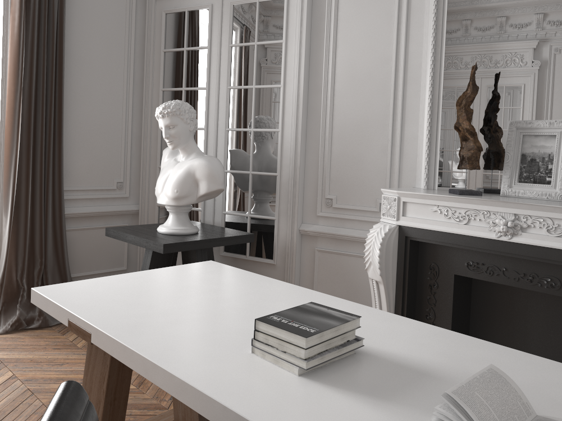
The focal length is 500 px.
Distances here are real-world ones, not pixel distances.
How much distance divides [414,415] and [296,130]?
2665 mm

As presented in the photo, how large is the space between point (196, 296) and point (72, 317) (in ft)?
1.50

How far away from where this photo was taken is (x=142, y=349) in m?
1.46

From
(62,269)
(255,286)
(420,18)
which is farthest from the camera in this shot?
(62,269)

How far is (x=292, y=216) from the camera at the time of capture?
3677 mm

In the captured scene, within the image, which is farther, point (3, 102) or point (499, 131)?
point (3, 102)

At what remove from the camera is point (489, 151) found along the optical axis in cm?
290

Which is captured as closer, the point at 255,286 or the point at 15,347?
the point at 255,286

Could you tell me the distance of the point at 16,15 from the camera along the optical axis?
348cm

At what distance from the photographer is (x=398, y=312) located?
9.70 feet

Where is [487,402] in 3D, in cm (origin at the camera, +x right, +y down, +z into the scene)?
(44, 40, 108)

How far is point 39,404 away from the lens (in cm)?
261

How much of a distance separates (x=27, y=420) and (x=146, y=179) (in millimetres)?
2274

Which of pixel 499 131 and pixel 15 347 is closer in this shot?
pixel 499 131

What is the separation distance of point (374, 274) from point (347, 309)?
108 cm

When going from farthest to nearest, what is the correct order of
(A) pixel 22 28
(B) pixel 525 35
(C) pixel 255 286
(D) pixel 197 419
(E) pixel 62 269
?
(E) pixel 62 269
(A) pixel 22 28
(B) pixel 525 35
(C) pixel 255 286
(D) pixel 197 419

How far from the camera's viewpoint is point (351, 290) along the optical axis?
11.7 ft

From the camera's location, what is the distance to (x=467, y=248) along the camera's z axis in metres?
2.66

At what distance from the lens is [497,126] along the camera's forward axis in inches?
113

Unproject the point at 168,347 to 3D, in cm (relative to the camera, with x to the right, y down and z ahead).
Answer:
(-33, 40, 148)

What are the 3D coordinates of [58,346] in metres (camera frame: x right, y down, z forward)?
(-1.47, 0.89, 3.35)

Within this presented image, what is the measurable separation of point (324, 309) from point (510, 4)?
88.4 inches

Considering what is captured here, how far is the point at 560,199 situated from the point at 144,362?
2231 mm
